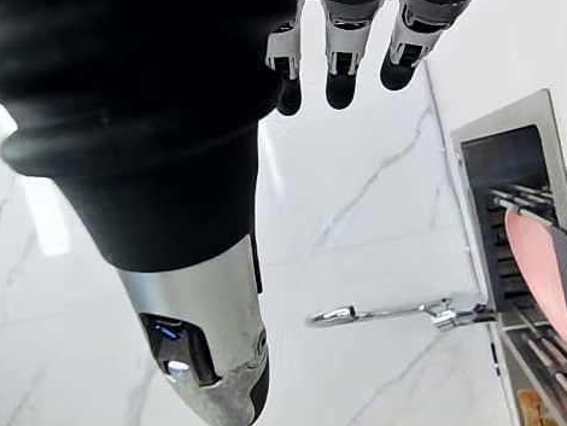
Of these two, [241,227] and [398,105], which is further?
[398,105]

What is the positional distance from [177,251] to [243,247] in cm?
1.3

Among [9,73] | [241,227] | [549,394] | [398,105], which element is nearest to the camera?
[9,73]

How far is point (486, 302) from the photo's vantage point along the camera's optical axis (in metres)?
0.603

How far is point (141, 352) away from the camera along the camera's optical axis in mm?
781

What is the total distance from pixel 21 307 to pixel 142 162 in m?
1.017

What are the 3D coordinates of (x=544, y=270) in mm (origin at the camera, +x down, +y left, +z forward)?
(70, -316, 438)

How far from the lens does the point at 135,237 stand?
63mm

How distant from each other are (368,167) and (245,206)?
718mm

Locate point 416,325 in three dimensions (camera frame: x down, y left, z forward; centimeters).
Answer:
(23.5, -28.1, 76.6)

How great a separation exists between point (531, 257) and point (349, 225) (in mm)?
368

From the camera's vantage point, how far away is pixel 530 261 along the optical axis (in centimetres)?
46.4

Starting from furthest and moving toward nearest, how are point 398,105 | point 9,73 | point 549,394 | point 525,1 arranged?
point 398,105 > point 549,394 > point 525,1 > point 9,73

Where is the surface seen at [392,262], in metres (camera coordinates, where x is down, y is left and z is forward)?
(0.103, -0.230, 0.765)

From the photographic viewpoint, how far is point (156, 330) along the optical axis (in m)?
0.075

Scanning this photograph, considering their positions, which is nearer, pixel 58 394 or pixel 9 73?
pixel 9 73

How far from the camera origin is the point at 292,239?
32.10 inches

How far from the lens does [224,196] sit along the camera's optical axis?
64 mm

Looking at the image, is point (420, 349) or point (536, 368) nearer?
point (536, 368)

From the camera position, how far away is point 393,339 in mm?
781

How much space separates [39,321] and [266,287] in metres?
0.529

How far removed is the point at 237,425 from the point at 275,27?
92mm

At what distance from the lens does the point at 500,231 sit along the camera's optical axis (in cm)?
54.9
